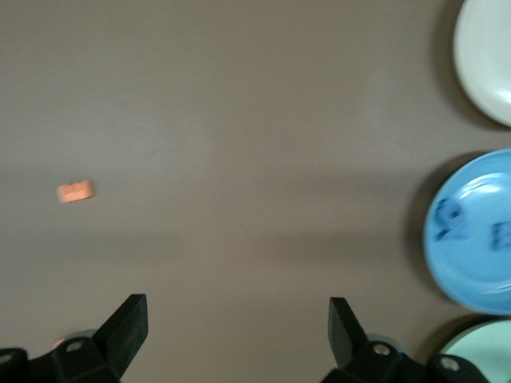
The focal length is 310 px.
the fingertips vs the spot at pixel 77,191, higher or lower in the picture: lower
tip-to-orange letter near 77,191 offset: 21 centimeters to the left, 5 centimeters up, 21 centimeters forward
